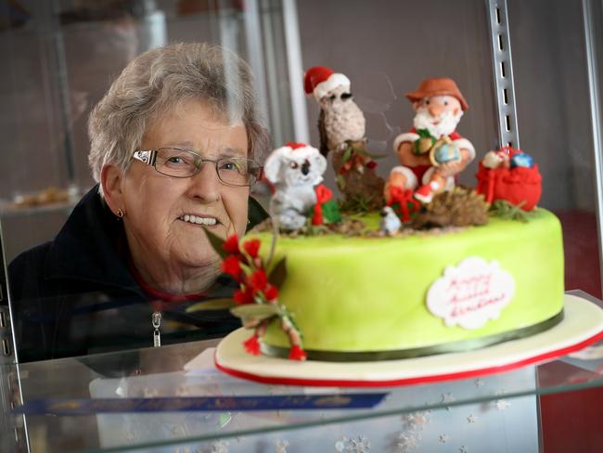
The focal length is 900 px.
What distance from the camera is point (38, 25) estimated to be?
4.29 ft

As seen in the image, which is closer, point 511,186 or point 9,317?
point 511,186

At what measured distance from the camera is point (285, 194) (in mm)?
992

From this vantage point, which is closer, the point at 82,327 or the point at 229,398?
the point at 229,398

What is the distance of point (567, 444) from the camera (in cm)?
146

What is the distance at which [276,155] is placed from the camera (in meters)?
0.99

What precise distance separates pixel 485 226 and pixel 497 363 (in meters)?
0.15

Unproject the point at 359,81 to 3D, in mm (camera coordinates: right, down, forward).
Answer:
(88, -220, 1370)

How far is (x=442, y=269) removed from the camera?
0.93m

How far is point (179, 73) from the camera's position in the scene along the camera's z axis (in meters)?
1.38

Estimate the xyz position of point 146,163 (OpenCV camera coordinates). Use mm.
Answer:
(-234, -94, 1359)

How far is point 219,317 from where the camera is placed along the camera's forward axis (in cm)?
142

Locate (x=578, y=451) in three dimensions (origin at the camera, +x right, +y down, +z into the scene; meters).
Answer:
(0.45, 0.37, 1.48)

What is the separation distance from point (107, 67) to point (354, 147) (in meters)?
0.47

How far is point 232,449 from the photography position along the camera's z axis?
127 centimetres

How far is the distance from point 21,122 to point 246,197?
0.35 m

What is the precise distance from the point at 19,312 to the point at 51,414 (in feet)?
1.30

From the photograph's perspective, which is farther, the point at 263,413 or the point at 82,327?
the point at 82,327

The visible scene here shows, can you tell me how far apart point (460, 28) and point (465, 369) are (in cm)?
66

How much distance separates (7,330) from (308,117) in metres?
0.54

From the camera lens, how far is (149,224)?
139cm
